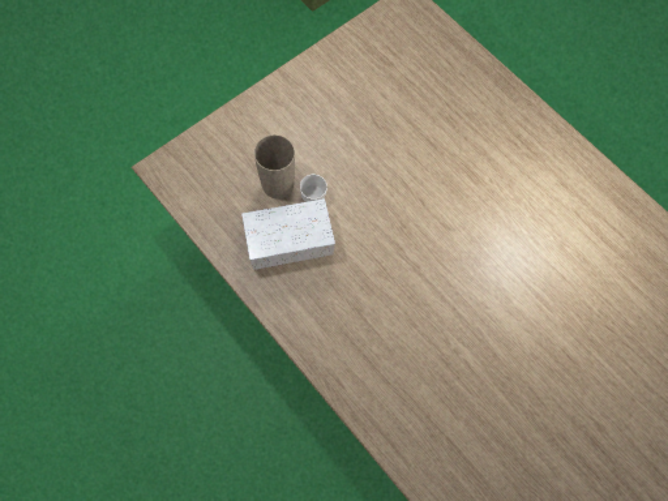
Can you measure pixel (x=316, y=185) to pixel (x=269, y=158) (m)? 0.125 metres.
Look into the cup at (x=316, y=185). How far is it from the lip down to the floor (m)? 0.046 metres.
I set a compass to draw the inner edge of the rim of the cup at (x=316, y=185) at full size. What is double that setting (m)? 0.058 metres.
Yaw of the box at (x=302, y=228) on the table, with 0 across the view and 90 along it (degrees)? 12 deg.
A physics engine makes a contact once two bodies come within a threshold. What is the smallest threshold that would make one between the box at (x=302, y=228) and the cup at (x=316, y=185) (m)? 0.014 metres.
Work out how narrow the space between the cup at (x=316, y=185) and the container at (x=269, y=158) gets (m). 0.017 metres.
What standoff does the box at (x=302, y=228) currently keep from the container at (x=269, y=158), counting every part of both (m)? 0.048 metres.
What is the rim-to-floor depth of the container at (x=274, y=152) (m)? 0.146 metres.
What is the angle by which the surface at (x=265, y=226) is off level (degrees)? 0 deg.
